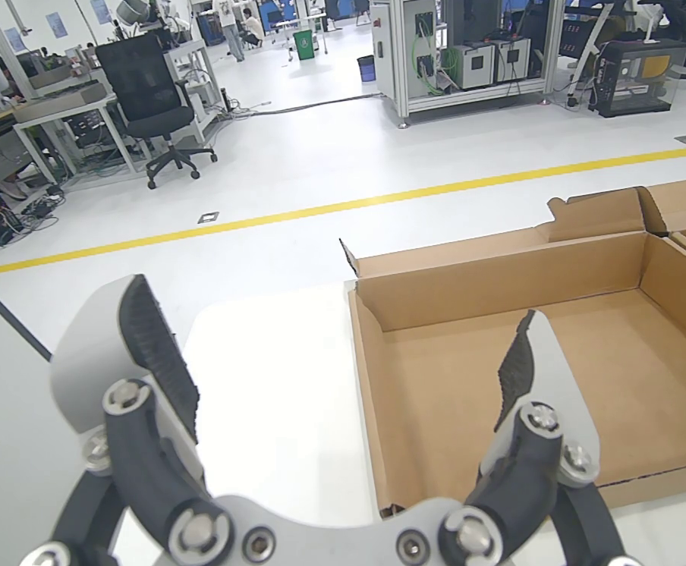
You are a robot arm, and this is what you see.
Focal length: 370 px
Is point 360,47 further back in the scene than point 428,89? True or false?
true
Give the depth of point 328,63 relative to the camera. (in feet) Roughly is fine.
16 feet
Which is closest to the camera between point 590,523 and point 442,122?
point 590,523
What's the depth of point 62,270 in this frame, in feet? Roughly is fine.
7 feet
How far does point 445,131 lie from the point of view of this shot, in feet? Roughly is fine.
9 feet
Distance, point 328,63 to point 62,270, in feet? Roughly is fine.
14 feet
